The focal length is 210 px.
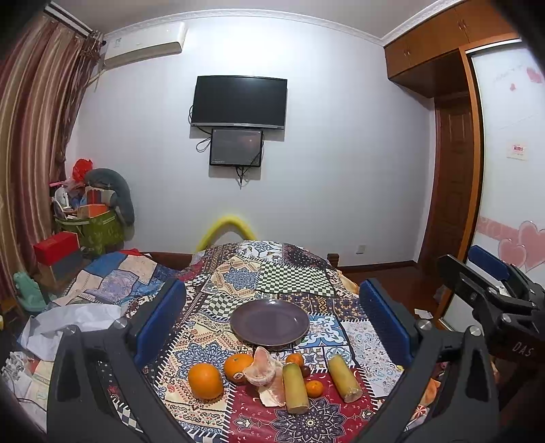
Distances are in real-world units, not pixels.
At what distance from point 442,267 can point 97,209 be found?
1.810m

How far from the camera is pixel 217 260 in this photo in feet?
2.769

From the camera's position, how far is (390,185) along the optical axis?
1.800 meters

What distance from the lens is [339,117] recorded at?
158.4 centimetres

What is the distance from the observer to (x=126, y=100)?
129.1 cm

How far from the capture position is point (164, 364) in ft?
0.932

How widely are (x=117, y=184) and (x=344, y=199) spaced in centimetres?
193.8

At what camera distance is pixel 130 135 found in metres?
1.384

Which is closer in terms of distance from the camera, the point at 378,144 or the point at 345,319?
the point at 345,319

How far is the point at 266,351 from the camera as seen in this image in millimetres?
344

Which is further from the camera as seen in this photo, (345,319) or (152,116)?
(152,116)

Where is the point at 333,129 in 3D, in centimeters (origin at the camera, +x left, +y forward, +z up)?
(-51.0, 160.5, 76.3)

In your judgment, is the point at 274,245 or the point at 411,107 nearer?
the point at 274,245

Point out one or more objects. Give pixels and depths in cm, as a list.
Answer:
- plate [269, 322]: 48.4 cm
- cloth [290, 276]: 76.6 cm
- big orange [205, 380]: 24.1 cm
- peeled pomelo [260, 369]: 28.7 cm

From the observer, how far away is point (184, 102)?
54.98 inches

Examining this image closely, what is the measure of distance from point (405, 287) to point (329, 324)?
1.714 m

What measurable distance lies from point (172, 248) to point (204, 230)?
1.167ft

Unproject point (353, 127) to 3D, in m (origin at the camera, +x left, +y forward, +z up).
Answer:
(-0.699, 1.619, 0.803)
